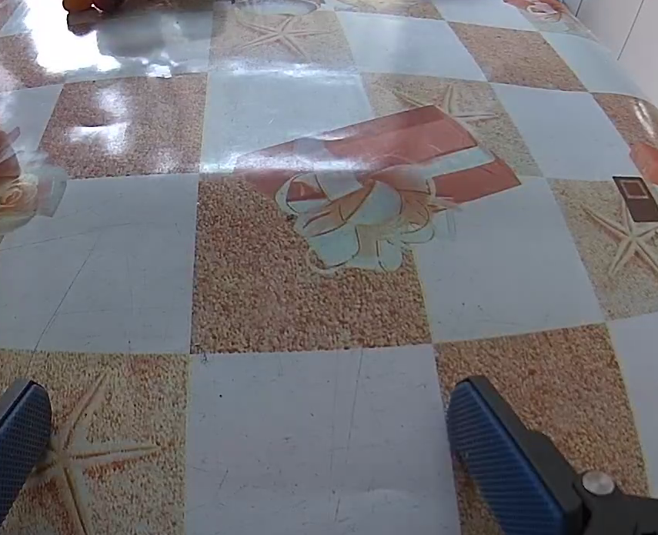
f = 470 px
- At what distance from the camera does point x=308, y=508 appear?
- 4.0 in
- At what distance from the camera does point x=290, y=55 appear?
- 7.9 in
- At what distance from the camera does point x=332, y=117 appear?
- 7.0 in
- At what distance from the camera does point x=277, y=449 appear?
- 4.3 in
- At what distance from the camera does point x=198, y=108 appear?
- 6.8 in
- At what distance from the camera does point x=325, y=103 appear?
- 7.2 in
